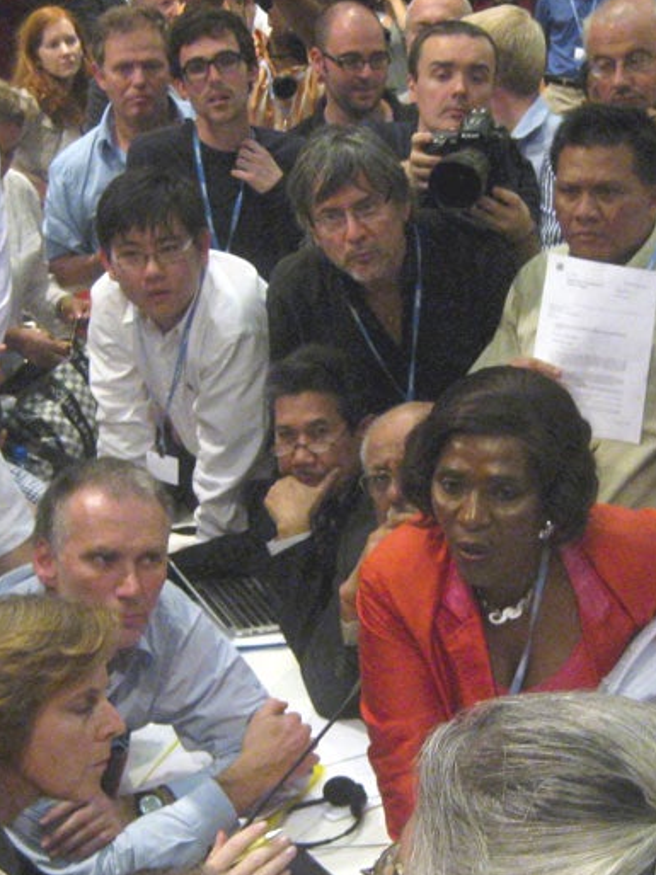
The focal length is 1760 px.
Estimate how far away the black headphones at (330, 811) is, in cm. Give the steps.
Endpoints: (295, 844), (365, 788)
Actual span ≈ 14.0 cm
Apparent span = √((365 − 295)² + (844 − 788)²) = 90 px
Distance from the camera = focal length × actual span / apparent span = 1760 × 14.0 / 90 = 273.8 cm
